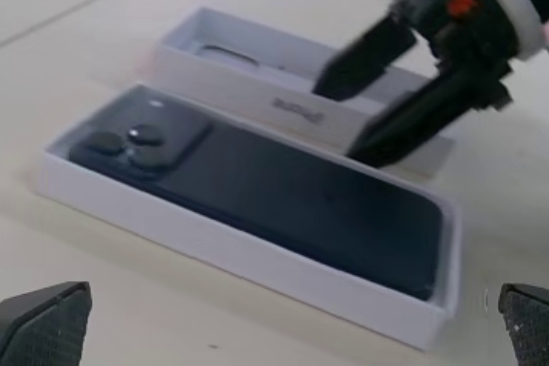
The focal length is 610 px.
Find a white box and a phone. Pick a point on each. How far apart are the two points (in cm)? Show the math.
White box: pixel (257, 83), depth ≈ 35.1 cm
Phone: pixel (137, 140), depth ≈ 26.0 cm
Offset in the image plane ≈ 7.3 cm
Depth offset = 35.1 - 26.0 = 9.1 cm
Total distance = sqrt(offset in the image plane^2 + depth offset^2) = sqrt(7.3^2 + 9.1^2) = 11.7 cm
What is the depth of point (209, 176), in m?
0.256
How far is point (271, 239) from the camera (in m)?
0.230
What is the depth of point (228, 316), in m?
0.215
